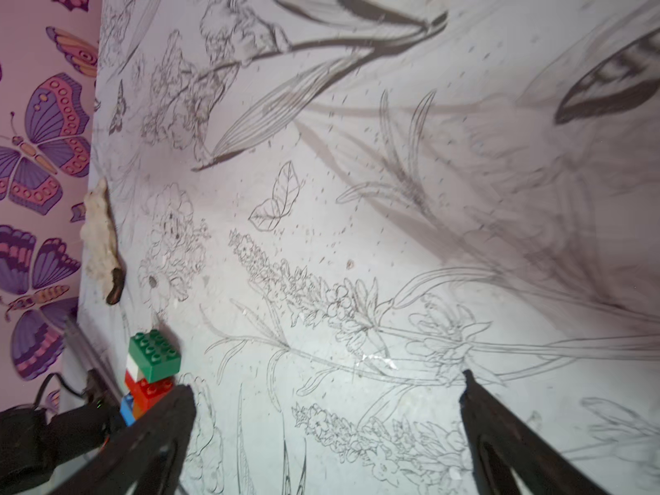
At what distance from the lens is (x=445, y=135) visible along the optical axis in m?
0.155

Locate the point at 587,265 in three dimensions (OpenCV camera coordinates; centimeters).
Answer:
(11.0, 0.7, 12.2)

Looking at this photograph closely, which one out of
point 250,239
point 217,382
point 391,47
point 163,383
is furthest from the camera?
point 163,383

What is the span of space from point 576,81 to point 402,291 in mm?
122

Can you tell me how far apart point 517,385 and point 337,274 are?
113mm

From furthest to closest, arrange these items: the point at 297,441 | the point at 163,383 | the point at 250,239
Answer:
1. the point at 163,383
2. the point at 250,239
3. the point at 297,441

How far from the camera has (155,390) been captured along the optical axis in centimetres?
31.6

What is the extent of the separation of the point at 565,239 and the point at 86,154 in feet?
2.614

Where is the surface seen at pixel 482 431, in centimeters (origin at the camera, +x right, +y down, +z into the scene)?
(4.5, 5.1, 8.5)

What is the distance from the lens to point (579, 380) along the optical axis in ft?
0.405

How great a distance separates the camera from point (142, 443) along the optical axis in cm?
7.1

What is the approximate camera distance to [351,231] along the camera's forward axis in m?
0.189

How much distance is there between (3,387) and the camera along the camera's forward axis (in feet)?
1.863

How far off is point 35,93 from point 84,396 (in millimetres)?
527

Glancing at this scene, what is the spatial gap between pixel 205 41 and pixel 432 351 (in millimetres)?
352

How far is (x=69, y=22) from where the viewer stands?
520 millimetres

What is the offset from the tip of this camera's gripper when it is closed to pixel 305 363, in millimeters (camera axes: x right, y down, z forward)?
(-18, 33, 117)

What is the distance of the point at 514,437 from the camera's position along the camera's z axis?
7.2 cm

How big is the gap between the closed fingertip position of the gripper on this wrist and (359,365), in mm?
95

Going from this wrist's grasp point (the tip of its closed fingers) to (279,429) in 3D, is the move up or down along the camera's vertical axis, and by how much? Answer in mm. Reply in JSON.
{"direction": "down", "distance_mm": 89}

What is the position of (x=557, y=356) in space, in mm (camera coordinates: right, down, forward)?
(102, 45, 128)

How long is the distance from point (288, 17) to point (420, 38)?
123mm

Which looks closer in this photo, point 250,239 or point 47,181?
point 250,239

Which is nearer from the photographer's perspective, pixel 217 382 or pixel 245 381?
pixel 245 381

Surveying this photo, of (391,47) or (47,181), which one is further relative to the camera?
(47,181)

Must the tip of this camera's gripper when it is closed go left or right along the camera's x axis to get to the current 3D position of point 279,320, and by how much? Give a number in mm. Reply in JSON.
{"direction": "left", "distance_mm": 40}

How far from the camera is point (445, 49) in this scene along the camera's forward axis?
0.154m
